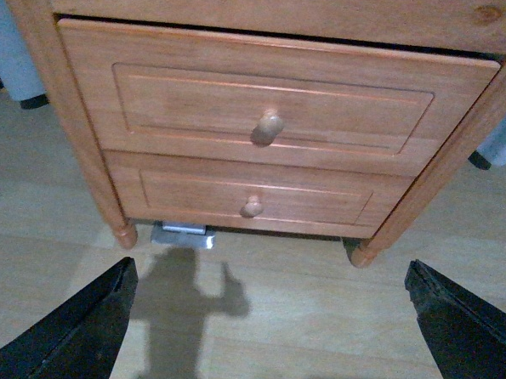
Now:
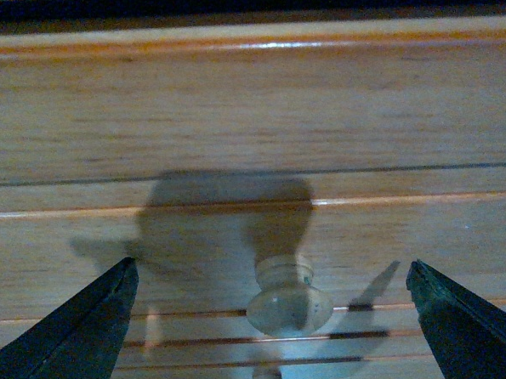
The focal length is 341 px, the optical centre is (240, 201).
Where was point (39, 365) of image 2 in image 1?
on the gripper
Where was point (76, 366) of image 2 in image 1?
on the gripper
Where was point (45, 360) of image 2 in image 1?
on the gripper
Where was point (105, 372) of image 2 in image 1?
on the gripper
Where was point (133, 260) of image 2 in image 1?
on the gripper
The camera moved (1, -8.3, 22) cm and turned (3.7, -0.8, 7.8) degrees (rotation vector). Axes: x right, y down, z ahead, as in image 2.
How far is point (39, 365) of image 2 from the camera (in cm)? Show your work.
In image 1: it moves with the camera, so can't triangulate
Depth by eye ≈ 6.1 cm
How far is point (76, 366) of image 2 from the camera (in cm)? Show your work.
In image 1: it moves with the camera, so can't triangulate
Depth by eye ≈ 7.2 cm
